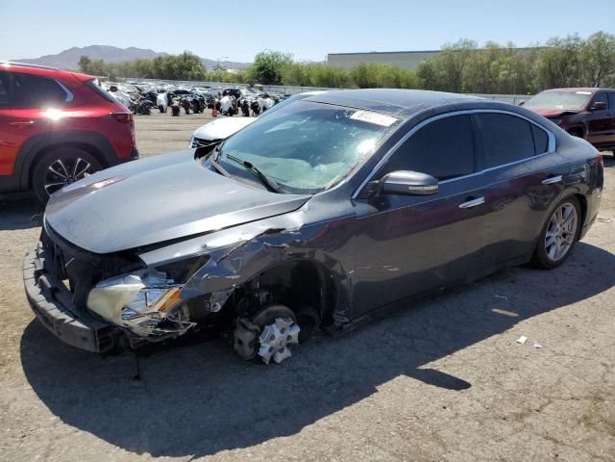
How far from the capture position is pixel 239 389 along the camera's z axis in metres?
3.06

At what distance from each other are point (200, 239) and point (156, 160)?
189 centimetres

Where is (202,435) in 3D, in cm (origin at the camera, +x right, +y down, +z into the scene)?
(-52, 102, 267)

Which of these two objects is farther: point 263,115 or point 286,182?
point 263,115

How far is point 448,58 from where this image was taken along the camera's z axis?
6406 cm

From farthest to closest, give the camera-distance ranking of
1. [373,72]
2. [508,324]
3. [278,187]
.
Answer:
[373,72] > [508,324] > [278,187]

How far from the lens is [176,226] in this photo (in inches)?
115

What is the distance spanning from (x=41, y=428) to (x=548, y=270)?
442 cm

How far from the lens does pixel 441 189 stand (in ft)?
12.5

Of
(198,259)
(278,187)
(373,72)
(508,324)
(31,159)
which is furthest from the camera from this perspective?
(373,72)

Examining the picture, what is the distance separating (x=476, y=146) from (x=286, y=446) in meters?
2.67

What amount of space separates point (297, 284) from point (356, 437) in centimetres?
103

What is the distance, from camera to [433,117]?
3875 mm

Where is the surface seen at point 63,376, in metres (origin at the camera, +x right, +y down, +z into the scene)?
(-1.41, 0.84, 3.09)

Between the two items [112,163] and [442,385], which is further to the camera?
[112,163]

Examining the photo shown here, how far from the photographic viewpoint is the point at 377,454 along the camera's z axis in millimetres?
2604

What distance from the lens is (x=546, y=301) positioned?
4.48 meters

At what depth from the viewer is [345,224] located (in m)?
3.27

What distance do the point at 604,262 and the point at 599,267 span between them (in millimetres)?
212

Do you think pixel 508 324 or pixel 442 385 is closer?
pixel 442 385

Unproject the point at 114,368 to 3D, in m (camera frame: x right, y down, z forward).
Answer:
(-1.15, 0.82, 3.20)

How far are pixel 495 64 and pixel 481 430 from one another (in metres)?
63.1

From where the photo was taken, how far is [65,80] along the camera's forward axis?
21.2 feet
